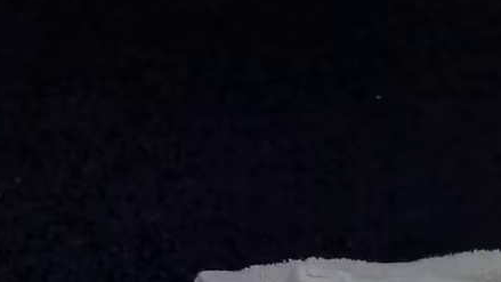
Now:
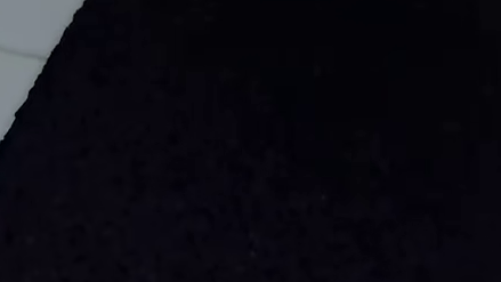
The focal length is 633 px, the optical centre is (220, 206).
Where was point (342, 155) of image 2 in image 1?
[36, 129]
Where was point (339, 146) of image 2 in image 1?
[32, 120]
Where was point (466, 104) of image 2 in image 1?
[181, 24]
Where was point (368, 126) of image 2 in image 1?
[62, 87]
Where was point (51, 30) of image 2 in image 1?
out of view
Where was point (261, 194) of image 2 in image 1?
out of view
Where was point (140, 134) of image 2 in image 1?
out of view
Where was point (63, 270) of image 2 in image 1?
out of view
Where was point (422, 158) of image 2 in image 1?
[129, 101]
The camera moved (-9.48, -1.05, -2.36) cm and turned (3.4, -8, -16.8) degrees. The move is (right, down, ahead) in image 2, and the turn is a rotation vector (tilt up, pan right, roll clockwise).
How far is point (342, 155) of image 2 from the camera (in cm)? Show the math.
Match in image 1: (36, 129)
Lens distortion: too large to triangulate
Depth by eye ≈ 30.9 cm
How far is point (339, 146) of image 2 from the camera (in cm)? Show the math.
Match in image 1: (32, 120)
Lens distortion: too large to triangulate
Depth by eye ≈ 31.2 cm
